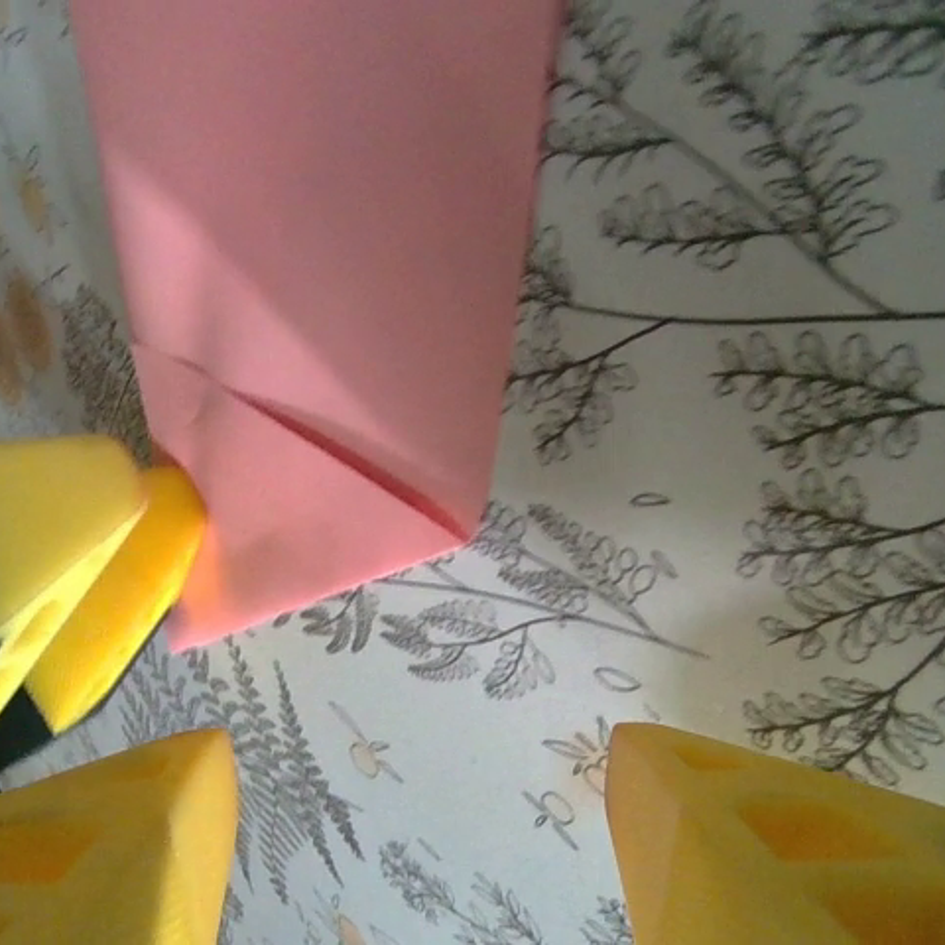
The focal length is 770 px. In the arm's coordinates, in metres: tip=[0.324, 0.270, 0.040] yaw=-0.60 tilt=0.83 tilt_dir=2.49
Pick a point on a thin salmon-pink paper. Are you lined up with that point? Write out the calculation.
Thin salmon-pink paper: at (317, 162)
Going straight down, the gripper lands at: (558, 670)
Offset right in the picture ≈ -0.046 m
Offset up in the picture ≈ 0.067 m
Picture right, in the arm's axes = (cos(yaw), sin(yaw)) = (cos(-0.60), sin(-0.60)) = (0.825, -0.565)
Picture up, in the arm's axes = (-sin(yaw), cos(yaw)) = (0.565, 0.825)
Move = offset right × picture right + offset up × picture up = -0.046 × (0.825, -0.565) + 0.067 × (0.565, 0.825) = (0.000, 0.081) m
Target = tip + move = (0.324, 0.270) + (0.000, 0.081) = (0.324, 0.351) m
Distance to move = √(0.000² + 0.081²) = 0.081 m
Lined up (within 0.02 m)? 0.081 ≥ 0.02, so no
